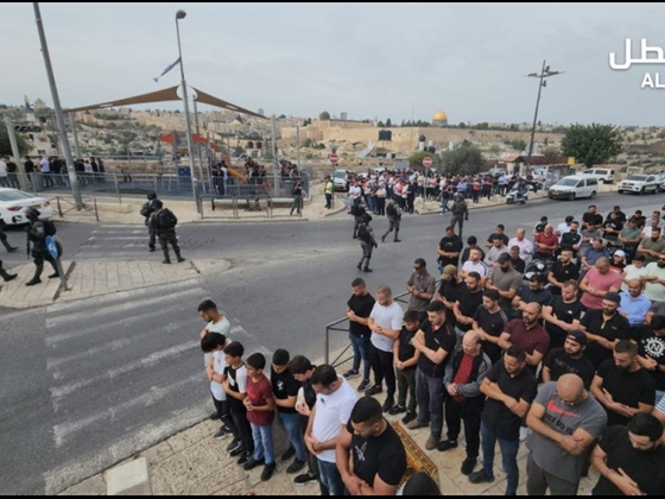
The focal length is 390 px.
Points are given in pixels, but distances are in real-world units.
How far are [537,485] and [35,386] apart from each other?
677cm

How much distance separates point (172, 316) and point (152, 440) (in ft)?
11.8

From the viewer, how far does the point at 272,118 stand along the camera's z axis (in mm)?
19005

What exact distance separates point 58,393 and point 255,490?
11.8 feet

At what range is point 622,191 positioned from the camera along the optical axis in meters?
30.3

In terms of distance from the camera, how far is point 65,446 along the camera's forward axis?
4.89m

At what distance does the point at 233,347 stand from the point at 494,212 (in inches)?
792

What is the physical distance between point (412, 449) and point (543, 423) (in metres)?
1.41

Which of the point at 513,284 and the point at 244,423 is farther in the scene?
the point at 513,284

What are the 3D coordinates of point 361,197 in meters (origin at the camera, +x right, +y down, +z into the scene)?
(1.44, -2.49, 18.76)

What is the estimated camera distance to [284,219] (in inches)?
705

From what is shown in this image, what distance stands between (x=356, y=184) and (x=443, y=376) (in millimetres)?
16844

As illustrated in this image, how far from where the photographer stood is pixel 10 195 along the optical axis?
47.7ft

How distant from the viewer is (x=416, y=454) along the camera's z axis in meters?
4.02

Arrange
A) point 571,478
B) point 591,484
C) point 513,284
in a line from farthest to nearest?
point 513,284 → point 591,484 → point 571,478

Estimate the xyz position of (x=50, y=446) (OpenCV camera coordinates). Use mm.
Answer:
(-3395, 2374, 4900)

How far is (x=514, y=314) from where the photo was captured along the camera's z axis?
598cm

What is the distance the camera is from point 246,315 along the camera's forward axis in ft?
27.2

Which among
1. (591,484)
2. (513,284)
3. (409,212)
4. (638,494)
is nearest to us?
(638,494)

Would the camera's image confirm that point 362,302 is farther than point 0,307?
No

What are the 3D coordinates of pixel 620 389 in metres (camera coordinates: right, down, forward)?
(2.71, 1.31, 3.55)

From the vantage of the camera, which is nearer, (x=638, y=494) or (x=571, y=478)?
(x=638, y=494)

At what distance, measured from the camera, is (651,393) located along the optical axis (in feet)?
11.2
